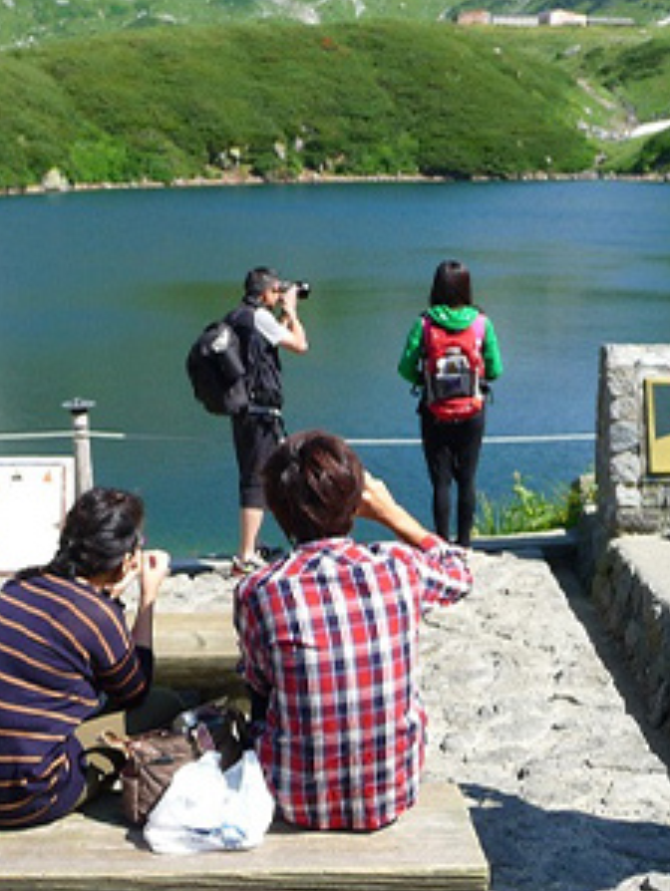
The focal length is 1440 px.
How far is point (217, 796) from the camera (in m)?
3.38
